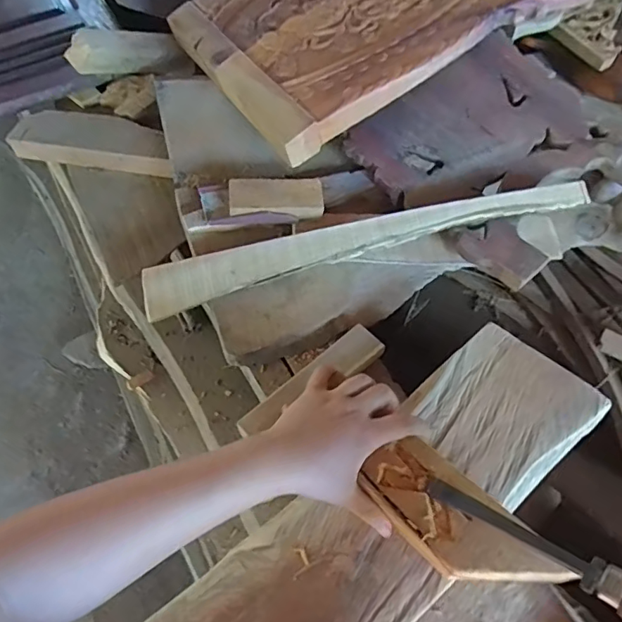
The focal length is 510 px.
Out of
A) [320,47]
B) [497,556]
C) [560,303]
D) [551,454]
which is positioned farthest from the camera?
[560,303]

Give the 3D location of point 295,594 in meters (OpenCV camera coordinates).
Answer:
(-0.013, 0.229, 0.407)

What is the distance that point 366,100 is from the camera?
22.74 inches

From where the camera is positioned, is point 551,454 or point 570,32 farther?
point 570,32

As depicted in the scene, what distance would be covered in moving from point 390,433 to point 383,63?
0.427 m

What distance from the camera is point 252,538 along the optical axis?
43.1 cm

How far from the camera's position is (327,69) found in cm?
60.8

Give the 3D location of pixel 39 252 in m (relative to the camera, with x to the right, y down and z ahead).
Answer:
(-0.920, -0.196, 1.651)

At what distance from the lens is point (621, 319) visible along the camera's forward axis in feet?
2.637

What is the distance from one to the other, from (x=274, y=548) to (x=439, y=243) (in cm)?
38.7

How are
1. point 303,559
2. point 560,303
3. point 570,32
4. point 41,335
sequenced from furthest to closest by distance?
1. point 41,335
2. point 560,303
3. point 570,32
4. point 303,559

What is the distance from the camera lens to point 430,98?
65.8 cm

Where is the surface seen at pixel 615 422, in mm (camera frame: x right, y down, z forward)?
(448, 165, 779)

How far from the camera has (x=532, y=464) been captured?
45.8 centimetres

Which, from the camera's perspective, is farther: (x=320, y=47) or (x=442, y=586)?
(x=320, y=47)

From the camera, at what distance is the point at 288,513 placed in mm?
438

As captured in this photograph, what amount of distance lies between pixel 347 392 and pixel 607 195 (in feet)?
1.493

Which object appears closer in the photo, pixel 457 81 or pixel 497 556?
pixel 497 556

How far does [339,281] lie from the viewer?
0.610m

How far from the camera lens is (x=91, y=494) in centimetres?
32.6

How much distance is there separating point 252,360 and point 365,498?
0.702 ft

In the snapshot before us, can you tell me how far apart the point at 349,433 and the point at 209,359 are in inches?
13.85

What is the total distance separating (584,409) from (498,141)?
343mm
